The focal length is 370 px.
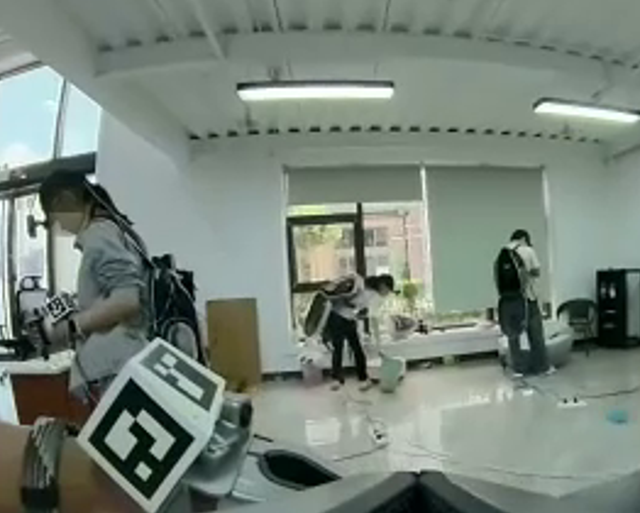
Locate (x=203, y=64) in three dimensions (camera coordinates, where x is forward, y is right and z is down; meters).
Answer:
(2.664, -0.894, -1.399)

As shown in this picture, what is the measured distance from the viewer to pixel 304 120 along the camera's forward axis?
4.286m

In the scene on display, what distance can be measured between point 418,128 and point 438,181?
75.8 cm

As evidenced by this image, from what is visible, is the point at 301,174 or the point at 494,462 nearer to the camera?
the point at 494,462

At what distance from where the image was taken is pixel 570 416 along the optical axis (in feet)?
6.795

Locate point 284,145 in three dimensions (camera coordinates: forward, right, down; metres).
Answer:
(4.691, -0.467, -1.386)

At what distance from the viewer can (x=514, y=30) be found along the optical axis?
232.8 centimetres

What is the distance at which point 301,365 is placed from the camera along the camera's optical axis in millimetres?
4260

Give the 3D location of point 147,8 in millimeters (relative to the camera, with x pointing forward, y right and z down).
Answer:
(2285, -1221, -1646)

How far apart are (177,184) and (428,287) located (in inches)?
137.41

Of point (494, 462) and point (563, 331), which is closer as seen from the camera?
point (494, 462)

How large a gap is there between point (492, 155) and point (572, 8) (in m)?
2.580

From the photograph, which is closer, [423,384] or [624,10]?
[624,10]

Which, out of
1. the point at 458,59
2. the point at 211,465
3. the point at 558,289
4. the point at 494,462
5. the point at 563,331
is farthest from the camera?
the point at 558,289

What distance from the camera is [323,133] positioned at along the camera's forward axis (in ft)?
15.250

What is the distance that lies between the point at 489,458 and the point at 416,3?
298.6 centimetres

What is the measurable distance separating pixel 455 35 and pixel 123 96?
2.808 metres

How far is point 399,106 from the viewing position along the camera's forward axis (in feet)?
12.632

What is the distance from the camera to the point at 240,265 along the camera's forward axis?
15.381 feet

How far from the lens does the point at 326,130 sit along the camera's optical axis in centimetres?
463.7

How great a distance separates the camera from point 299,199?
15.981 feet

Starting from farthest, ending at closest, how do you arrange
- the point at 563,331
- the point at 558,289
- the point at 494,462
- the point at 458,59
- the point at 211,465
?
the point at 558,289
the point at 563,331
the point at 458,59
the point at 494,462
the point at 211,465

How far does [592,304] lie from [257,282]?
437.2 centimetres
